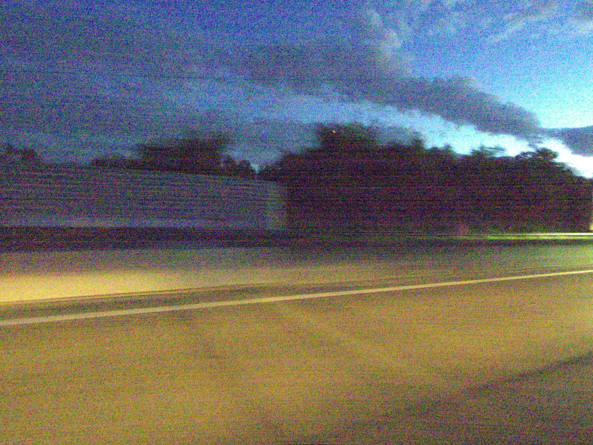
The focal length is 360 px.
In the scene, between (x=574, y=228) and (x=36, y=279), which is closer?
(x=36, y=279)

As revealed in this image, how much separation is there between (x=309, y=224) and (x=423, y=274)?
79.9 ft

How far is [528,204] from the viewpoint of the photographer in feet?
171

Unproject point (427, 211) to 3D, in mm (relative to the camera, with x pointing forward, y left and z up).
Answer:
(45361, -16650, 1340)

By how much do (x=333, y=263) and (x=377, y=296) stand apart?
190cm

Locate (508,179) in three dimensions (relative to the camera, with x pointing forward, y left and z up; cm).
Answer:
(4965, -2981, 577)

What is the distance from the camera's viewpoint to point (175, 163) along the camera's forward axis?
32.1 m

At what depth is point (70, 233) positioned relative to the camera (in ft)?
75.9

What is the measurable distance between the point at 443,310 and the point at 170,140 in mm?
33312

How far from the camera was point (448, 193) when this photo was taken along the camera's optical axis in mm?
45262

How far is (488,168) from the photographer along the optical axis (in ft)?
155

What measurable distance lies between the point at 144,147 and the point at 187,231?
15.8 m

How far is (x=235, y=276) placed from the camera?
798 centimetres

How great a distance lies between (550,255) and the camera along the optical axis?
543 inches

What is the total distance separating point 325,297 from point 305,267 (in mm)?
1693

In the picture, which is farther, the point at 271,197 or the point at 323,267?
the point at 271,197

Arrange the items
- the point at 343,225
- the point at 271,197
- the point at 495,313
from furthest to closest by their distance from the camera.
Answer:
the point at 343,225
the point at 271,197
the point at 495,313

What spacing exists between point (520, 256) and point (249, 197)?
19.6 metres

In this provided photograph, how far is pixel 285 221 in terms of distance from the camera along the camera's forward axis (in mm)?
33633

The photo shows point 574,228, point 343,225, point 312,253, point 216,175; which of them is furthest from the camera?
point 574,228

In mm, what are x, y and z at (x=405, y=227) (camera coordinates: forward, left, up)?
(39621, -12027, -566)

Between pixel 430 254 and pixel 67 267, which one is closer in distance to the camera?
pixel 67 267

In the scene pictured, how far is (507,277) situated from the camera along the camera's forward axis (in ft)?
34.1
